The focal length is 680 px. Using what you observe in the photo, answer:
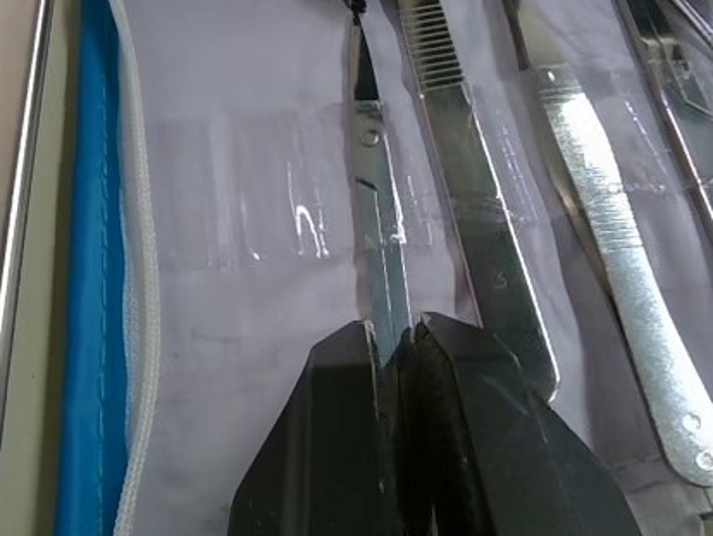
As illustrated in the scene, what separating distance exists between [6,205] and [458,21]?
9.8 cm

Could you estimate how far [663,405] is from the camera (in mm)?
102

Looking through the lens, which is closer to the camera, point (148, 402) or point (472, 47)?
point (148, 402)

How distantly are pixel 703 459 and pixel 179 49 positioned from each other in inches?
4.67

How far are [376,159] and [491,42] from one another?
40mm

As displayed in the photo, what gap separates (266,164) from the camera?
12.5 centimetres

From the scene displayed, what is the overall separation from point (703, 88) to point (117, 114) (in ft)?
0.381

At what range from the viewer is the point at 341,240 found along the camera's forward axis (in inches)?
4.65

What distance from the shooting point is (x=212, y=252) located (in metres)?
0.114

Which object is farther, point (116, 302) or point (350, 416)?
point (116, 302)

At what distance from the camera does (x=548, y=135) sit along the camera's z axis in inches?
5.13

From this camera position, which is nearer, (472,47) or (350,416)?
(350,416)

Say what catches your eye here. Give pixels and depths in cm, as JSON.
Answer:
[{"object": "thin silver blade-like instrument", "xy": [372, 231], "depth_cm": 11.9}]

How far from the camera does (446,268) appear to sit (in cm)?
11.6

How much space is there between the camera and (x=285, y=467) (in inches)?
2.55

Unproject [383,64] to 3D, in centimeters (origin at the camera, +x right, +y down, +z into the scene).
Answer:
(0.5, -4.1, 13.8)

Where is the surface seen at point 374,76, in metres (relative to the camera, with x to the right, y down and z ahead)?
(0.004, -0.038, 0.137)

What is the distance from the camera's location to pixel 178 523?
9.3 centimetres
